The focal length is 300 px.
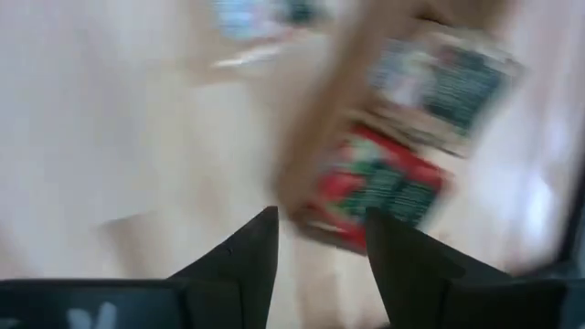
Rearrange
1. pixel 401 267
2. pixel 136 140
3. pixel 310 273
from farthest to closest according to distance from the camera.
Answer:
pixel 310 273 → pixel 136 140 → pixel 401 267

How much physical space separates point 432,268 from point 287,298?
9.66 inches

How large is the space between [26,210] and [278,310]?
0.214 meters

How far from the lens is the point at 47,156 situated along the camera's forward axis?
7.16 inches

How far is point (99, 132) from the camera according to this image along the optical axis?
18.6cm

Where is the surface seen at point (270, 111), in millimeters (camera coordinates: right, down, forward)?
(-17, -39, 214)

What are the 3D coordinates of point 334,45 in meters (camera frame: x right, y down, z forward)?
(0.029, -0.085, 0.210)

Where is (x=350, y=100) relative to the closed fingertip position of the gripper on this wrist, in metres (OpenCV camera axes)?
(0.024, -0.058, 0.070)

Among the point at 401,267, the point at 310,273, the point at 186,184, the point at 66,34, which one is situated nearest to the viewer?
the point at 401,267

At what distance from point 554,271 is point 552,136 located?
18.9 centimetres

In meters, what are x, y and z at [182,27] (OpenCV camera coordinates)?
(-0.067, -0.083, 0.179)

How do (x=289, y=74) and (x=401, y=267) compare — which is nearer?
(x=401, y=267)

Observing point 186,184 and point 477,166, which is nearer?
point 186,184

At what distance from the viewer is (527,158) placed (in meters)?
0.313

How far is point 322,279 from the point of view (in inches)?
11.33

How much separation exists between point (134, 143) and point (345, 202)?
0.142 m

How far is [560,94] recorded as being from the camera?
0.294 meters

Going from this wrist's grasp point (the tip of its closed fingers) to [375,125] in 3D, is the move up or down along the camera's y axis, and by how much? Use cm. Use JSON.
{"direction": "up", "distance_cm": 4.4}

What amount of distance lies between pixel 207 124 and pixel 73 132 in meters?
0.080

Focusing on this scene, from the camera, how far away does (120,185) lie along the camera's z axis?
200 millimetres

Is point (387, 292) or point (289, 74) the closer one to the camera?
point (387, 292)

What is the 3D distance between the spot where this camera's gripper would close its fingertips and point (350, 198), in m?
0.084

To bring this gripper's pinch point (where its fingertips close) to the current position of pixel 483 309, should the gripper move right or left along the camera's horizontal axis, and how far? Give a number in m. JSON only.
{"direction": "right", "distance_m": 0.021}

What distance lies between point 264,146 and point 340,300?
0.188 metres

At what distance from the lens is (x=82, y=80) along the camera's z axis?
6.84 inches

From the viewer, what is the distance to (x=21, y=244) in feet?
0.640

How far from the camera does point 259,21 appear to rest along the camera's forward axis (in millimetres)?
184
